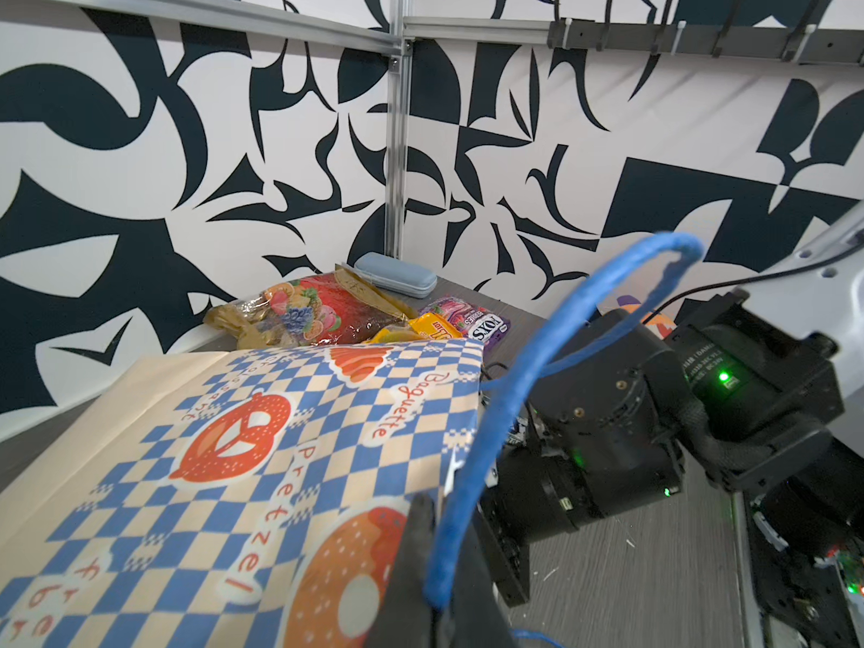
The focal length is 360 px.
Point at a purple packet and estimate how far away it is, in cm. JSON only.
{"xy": [473, 320], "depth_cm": 62.5}
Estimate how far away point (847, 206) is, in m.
0.493
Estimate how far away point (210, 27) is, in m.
0.470
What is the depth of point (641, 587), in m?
0.341
